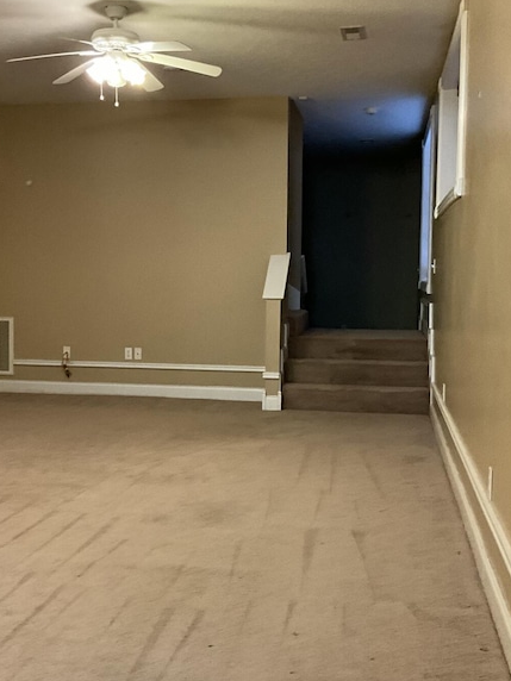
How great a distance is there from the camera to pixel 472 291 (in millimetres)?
3526

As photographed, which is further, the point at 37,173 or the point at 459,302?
the point at 37,173

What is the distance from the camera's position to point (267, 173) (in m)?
6.64

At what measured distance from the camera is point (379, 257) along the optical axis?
32.8 feet

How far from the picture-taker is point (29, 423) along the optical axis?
5615 mm

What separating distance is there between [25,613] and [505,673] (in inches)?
60.3

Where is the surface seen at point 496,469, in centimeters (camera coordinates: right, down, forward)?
(88, 47, 275)

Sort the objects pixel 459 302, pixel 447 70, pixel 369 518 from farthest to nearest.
pixel 447 70
pixel 459 302
pixel 369 518

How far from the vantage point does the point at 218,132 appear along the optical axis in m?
6.69

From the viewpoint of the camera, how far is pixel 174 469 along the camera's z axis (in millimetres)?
4327

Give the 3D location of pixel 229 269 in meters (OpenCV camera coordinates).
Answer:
(-0.24, -0.65, 6.76)

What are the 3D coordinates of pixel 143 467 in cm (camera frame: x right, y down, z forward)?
(-67, 75, 437)

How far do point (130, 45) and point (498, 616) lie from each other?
356 cm

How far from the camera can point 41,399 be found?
263 inches

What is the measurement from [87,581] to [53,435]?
2594mm

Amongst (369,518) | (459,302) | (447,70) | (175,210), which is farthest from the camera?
(175,210)

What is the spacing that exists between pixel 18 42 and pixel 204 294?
2684 mm

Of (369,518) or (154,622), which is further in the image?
(369,518)

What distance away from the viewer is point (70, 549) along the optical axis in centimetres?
306

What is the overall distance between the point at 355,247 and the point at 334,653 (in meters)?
8.14

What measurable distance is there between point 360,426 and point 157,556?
2.81 meters

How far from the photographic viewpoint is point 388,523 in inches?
135
